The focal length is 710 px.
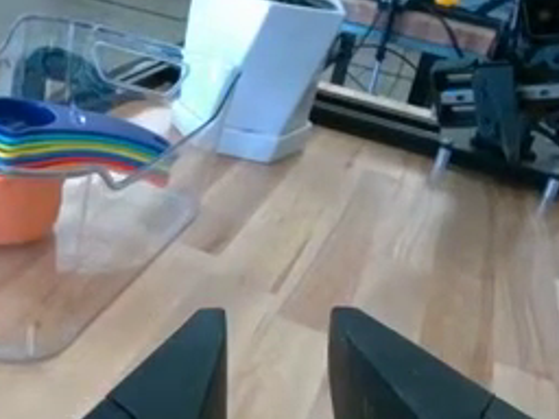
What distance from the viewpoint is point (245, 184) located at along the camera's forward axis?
23.17 inches

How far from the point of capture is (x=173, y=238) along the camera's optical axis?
0.477 metres

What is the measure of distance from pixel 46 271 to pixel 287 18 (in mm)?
299

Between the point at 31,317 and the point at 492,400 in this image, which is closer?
the point at 492,400

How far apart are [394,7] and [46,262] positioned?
4.722 feet

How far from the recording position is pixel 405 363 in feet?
0.283

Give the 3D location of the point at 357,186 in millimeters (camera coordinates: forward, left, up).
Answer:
(634, -66, 20)

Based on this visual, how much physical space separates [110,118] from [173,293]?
118 millimetres

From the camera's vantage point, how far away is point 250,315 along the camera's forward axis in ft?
1.359

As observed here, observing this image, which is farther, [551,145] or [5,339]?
[551,145]

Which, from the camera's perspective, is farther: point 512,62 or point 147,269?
point 512,62

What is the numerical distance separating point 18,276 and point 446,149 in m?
0.472

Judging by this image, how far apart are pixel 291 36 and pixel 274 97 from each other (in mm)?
55

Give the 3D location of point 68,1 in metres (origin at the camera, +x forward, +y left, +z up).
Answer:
(4.531, 1.384, 1.361)

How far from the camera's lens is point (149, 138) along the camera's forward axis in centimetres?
44.3

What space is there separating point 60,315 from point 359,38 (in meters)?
1.472

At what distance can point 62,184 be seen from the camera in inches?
16.64

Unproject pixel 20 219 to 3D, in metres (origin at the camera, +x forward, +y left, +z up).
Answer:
(0.409, 0.154, -0.006)

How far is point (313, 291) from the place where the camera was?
453 millimetres

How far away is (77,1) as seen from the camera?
4.569m

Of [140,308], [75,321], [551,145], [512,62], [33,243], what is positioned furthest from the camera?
[551,145]

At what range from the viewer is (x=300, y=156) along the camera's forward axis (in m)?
0.675

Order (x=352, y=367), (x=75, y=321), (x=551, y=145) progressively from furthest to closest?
(x=551, y=145) > (x=75, y=321) > (x=352, y=367)
